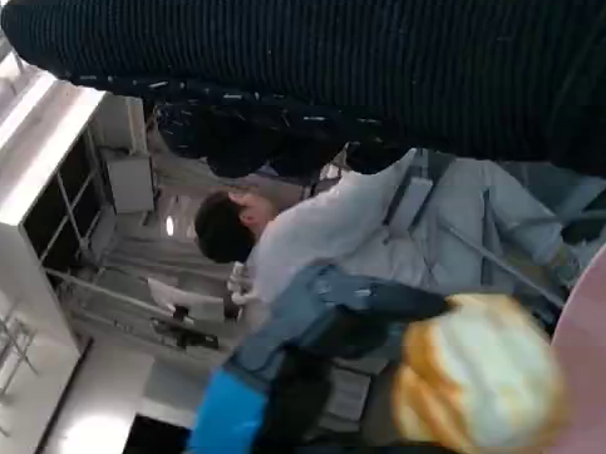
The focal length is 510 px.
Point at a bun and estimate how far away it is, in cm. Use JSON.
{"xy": [479, 385], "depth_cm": 17.1}
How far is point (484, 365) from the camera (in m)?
0.172
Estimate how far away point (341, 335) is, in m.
0.206
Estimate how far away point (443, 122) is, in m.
0.112
